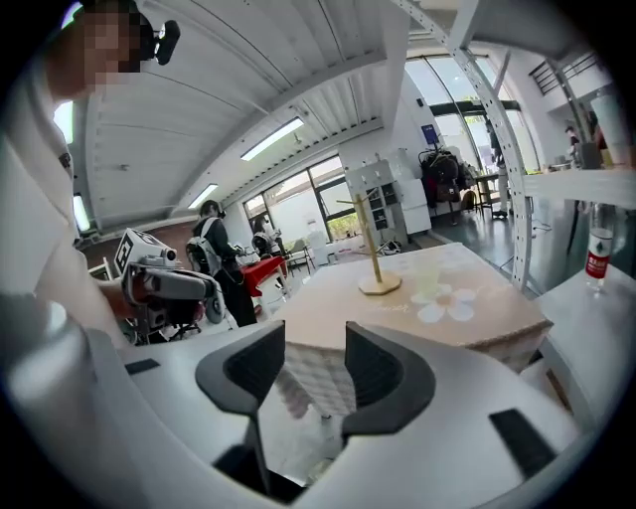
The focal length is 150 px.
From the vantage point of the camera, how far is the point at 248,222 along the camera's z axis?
4.823 meters

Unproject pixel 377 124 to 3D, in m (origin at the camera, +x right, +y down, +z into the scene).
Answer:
(1.361, -2.839, 2.637)

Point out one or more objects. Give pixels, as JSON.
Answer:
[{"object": "person", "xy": [214, 257]}, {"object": "faint clear cup", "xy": [429, 278]}, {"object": "mug tree", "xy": [377, 254]}]

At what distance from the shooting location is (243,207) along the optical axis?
4691mm

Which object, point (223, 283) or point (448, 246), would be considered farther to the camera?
point (223, 283)

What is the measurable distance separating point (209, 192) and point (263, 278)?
2.605 m

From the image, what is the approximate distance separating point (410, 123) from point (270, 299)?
15.577 feet

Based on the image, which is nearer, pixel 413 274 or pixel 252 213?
pixel 413 274

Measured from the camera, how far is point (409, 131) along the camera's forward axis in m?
2.490

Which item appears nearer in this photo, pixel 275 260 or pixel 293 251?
pixel 275 260

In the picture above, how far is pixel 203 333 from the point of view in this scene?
6.569 feet

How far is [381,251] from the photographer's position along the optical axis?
2700 millimetres

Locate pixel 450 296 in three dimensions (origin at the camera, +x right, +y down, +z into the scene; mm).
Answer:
(363, 122, 317)

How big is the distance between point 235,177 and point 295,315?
411.2 centimetres

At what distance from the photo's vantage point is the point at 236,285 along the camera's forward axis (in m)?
1.440

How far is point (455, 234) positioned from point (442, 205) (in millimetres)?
1061

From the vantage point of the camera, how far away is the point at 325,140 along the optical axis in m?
3.100

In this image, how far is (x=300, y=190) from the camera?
4.054 metres
